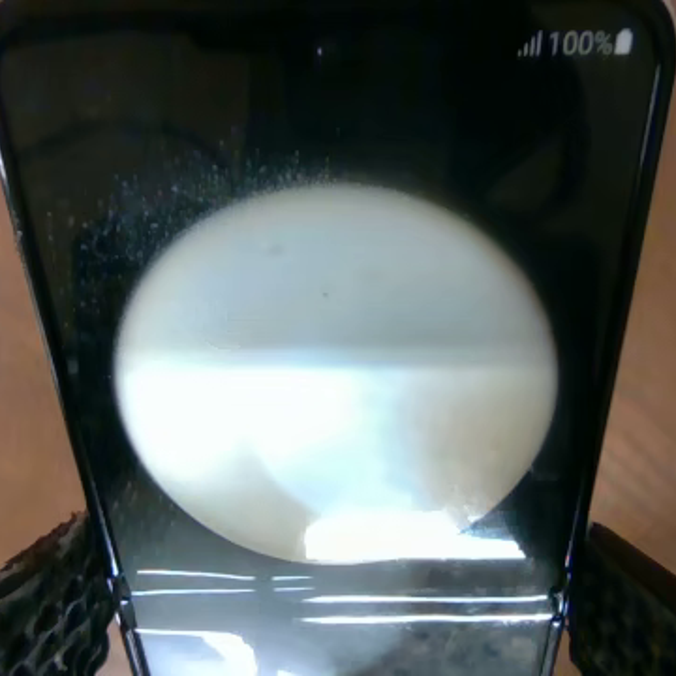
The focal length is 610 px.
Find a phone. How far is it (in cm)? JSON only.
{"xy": [173, 109], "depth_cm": 6.5}
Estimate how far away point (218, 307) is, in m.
0.073
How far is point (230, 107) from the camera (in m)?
0.065
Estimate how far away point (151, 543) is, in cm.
8.9
